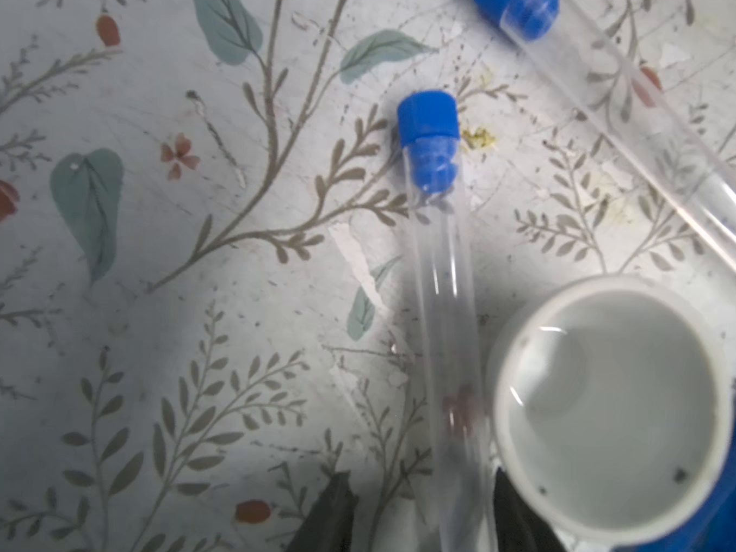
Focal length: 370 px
estimated depth of pixel (442, 308) - 10.1 cm.
line length pixel (423, 518) to pixel (74, 421) - 9.8 cm.
pixel (174, 195) z distance from camera - 11.1 cm.
lens-to-pixel (552, 32) distance - 9.9 cm.
pixel (215, 165) range from camera - 11.0 cm.
depth of pixel (74, 421) - 11.1 cm.
